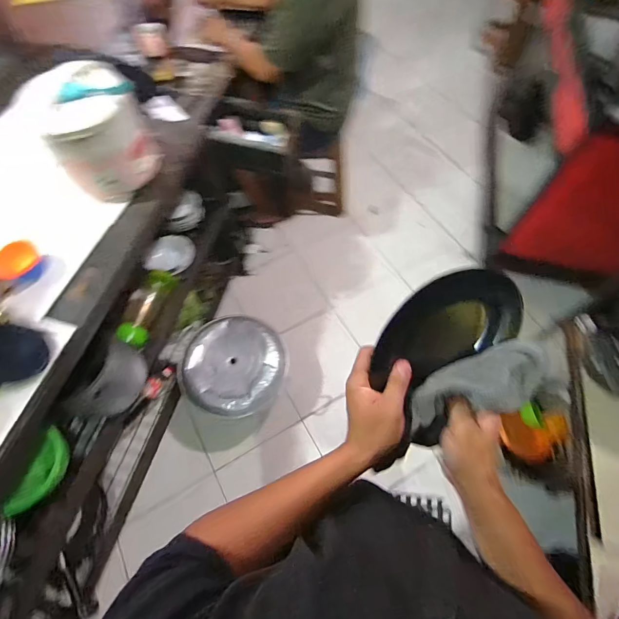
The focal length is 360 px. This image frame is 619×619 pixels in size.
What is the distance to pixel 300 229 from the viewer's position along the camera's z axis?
84.29 inches

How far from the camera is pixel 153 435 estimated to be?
5.103 ft

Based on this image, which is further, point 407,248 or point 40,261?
point 407,248

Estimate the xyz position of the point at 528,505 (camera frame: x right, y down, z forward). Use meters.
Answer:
(0.782, 0.700, 1.277)

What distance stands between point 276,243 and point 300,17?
3.329ft

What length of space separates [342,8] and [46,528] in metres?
2.076

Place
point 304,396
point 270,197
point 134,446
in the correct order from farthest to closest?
1. point 270,197
2. point 304,396
3. point 134,446

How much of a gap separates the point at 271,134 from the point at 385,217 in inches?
38.89

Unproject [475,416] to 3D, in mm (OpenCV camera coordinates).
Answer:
(183, 118, 394)

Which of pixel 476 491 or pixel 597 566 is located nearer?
pixel 476 491

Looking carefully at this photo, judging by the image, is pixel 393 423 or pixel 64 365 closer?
pixel 393 423

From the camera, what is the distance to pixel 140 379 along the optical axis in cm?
113.9

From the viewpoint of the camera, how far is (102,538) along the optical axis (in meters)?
1.356

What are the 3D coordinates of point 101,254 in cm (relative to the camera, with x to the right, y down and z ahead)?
(-57.0, -15.1, 98.0)

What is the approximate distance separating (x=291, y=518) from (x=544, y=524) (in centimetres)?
132.5

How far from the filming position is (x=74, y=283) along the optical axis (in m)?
0.942

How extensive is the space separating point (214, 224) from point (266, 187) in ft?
1.688

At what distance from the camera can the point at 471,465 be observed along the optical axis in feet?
1.244

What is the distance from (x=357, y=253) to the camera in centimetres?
208.2

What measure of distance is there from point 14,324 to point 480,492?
102.0cm

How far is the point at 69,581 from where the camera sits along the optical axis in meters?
1.239

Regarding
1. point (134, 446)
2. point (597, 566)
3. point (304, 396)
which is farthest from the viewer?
point (304, 396)

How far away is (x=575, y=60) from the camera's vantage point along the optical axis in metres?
1.443
